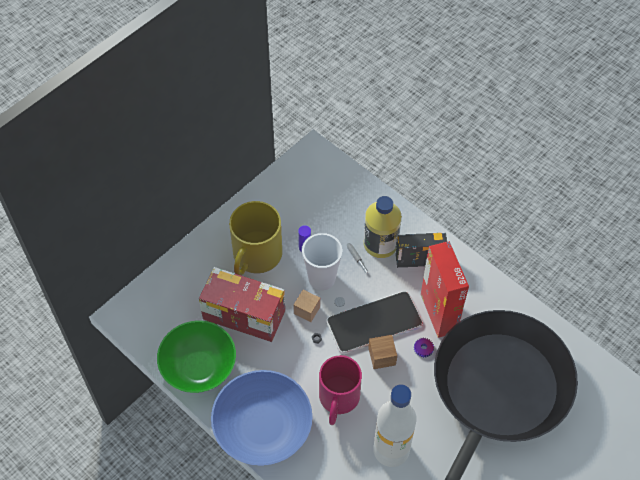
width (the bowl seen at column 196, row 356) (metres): 0.13
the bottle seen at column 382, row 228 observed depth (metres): 1.83
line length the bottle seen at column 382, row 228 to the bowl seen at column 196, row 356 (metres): 0.39
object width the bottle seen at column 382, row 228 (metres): 0.06
